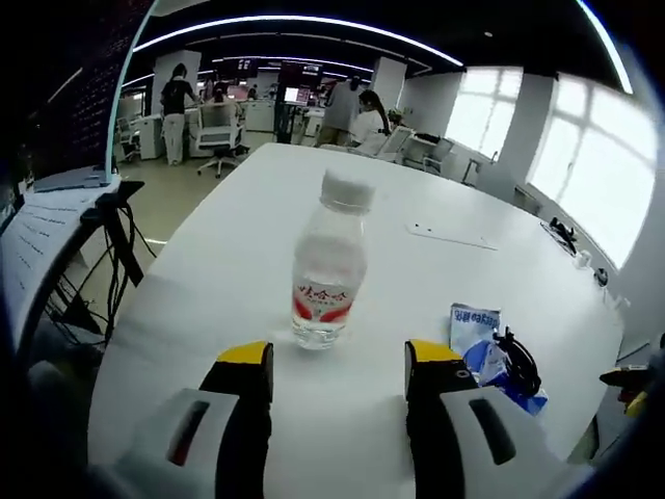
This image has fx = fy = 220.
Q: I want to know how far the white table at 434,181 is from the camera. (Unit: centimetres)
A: 87 centimetres
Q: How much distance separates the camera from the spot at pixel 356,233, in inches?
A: 6 inches
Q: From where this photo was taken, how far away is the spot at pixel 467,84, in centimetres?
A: 299 centimetres
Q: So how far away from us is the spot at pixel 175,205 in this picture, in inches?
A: 68 inches
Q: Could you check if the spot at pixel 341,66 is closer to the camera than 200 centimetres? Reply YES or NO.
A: NO
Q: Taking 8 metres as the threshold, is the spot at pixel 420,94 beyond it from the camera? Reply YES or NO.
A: NO
